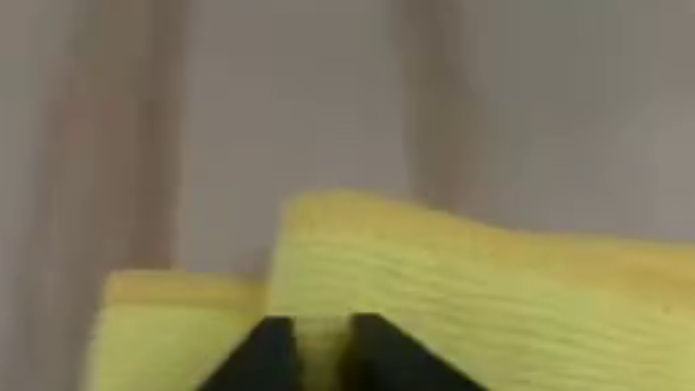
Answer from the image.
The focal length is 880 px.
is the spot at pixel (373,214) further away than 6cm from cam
Yes.

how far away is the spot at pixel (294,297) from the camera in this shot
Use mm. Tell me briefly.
The spot at pixel (294,297) sits 114mm from the camera.

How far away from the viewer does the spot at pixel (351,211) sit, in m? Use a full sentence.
The distance between the lens and the spot at pixel (351,211) is 0.12m.

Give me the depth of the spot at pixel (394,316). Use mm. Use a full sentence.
From the viewpoint of this photo, the spot at pixel (394,316) is 116mm away.

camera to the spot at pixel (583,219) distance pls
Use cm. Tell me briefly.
The depth of the spot at pixel (583,219) is 15cm.

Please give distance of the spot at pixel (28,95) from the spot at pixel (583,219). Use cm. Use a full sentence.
Measured point to point, the spot at pixel (28,95) and the spot at pixel (583,219) are 9cm apart.

